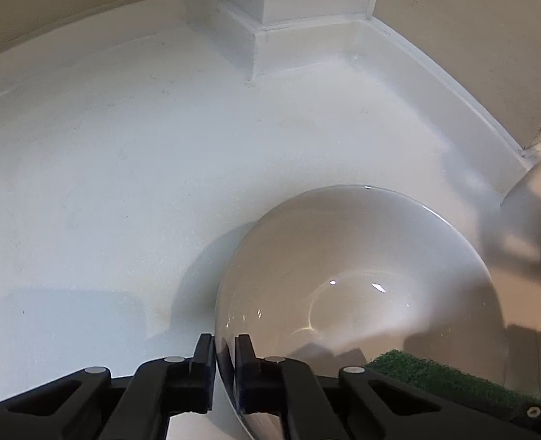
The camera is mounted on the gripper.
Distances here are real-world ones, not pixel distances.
Length of the straight line joining the spot at pixel x=258, y=408 and the spot at pixel x=362, y=198? 14.1 cm
How far off is the spot at pixel x=258, y=408 from whoever took this picture? 9.5 cm
distance from camera to the spot at pixel x=17, y=119? 29.9 cm
distance from camera to the spot at pixel x=362, y=198? 20.7 cm
Camera-wise, the spot at pixel x=176, y=166 or the spot at pixel x=425, y=152, which is closer? the spot at pixel x=176, y=166
